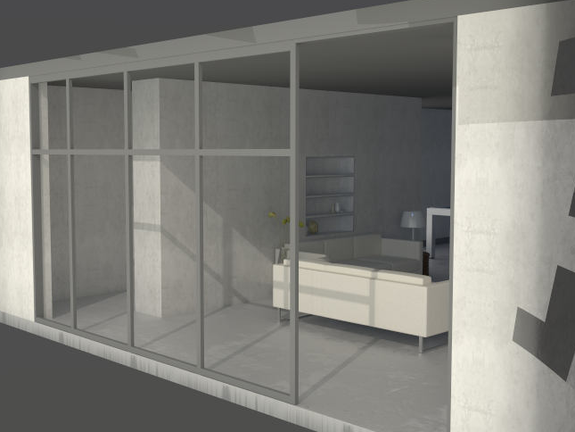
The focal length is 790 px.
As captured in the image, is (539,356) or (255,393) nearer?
(539,356)

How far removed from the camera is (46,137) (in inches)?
317

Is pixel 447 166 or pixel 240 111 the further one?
pixel 447 166

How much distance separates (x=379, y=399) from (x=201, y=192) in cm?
204

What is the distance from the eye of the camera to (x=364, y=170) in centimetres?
1057

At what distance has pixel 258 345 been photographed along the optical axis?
714 cm

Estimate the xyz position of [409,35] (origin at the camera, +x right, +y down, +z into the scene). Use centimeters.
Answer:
(79, -117, 513)

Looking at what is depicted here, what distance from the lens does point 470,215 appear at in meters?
4.42

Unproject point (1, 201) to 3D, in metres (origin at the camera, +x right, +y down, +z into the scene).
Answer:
(-3.09, -0.16, 8.44)

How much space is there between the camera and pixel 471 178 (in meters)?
4.40

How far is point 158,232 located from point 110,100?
7.27ft

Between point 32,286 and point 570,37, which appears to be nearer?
point 570,37

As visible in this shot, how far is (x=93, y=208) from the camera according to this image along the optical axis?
9.50m

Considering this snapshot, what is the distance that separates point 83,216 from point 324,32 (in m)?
5.23

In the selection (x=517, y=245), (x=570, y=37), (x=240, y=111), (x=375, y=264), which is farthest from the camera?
(x=375, y=264)

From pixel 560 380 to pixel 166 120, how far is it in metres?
5.21

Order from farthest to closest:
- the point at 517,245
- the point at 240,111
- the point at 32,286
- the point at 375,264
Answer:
the point at 375,264 > the point at 240,111 > the point at 32,286 > the point at 517,245

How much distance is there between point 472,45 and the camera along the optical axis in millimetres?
4347

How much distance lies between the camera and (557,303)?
4094 mm

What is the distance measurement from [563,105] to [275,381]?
3.11m

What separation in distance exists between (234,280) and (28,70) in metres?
3.18

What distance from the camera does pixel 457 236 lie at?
4.48 meters

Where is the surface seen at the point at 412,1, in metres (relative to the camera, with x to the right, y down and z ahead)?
(0.72, -1.24, 4.60)
